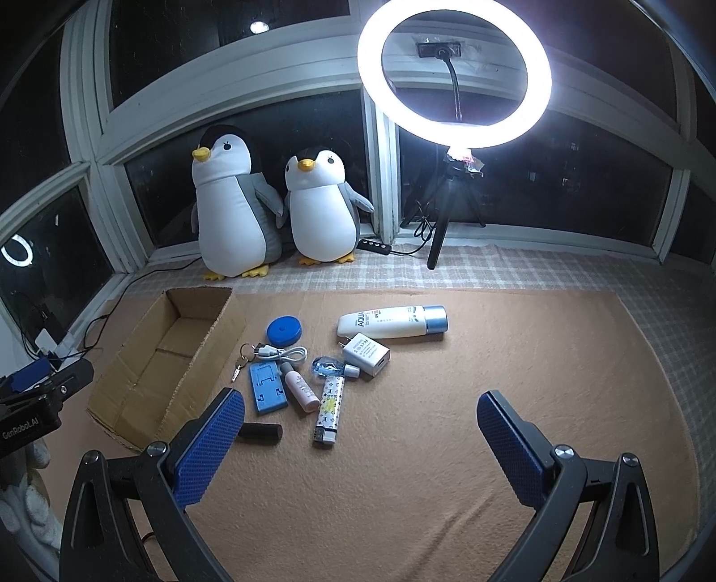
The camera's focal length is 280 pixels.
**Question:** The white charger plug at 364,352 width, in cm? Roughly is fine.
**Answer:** 4 cm.

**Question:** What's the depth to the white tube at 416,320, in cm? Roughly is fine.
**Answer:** 35 cm.

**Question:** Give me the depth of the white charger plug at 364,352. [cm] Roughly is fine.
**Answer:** 32 cm.

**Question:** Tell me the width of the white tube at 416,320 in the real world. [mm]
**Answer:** 40 mm.

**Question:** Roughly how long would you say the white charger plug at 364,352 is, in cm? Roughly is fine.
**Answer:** 5 cm.

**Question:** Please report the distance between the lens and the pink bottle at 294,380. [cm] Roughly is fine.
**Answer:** 30 cm.

